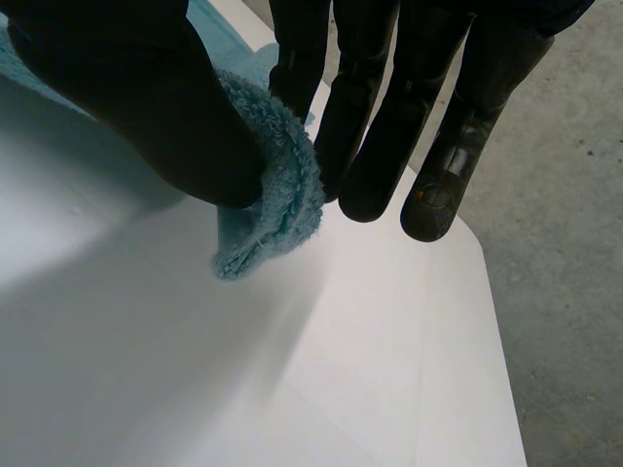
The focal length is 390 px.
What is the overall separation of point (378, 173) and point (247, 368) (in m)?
0.111

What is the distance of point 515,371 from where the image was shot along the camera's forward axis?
2.558 feet

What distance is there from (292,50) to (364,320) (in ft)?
0.618

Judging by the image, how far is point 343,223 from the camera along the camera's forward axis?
343mm

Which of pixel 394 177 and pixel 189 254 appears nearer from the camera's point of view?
pixel 394 177

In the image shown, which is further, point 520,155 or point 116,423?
point 520,155

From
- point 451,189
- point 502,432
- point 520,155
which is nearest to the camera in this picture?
point 451,189

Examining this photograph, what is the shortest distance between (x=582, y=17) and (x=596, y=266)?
392mm

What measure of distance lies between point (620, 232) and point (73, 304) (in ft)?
2.489

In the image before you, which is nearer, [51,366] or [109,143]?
[51,366]

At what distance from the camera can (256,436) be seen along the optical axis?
0.162m

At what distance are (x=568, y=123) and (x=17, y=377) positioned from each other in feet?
2.289

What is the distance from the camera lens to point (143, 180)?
0.214 meters

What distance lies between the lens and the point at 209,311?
187 mm

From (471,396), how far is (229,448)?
0.779 feet

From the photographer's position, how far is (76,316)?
14.5 centimetres

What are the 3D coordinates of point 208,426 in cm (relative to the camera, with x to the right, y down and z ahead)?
(-3.9, 7.8, 15.1)

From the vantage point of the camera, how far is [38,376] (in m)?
0.125

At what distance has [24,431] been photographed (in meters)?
0.115

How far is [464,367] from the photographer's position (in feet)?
1.098

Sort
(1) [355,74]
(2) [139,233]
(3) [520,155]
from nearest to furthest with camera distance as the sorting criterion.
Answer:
(1) [355,74]
(2) [139,233]
(3) [520,155]

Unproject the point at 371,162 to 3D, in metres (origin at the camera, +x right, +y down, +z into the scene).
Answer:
(0.022, -0.023, 0.132)

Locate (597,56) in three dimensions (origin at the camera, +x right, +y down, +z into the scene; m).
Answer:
(0.405, -0.243, 0.532)
